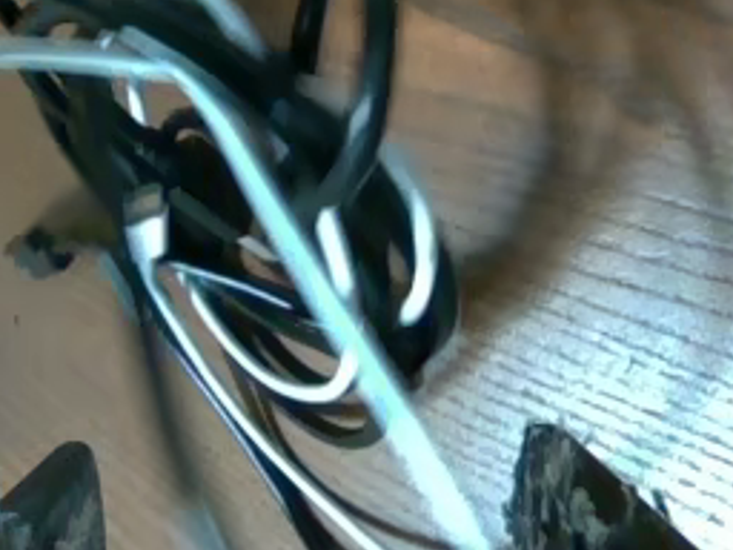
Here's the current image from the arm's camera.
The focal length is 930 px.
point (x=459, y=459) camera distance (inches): 8.0
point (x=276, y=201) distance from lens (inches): 7.1
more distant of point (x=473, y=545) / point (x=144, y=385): point (x=144, y=385)
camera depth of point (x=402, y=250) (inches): 7.6
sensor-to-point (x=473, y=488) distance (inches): 8.0
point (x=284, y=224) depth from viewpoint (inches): 7.1
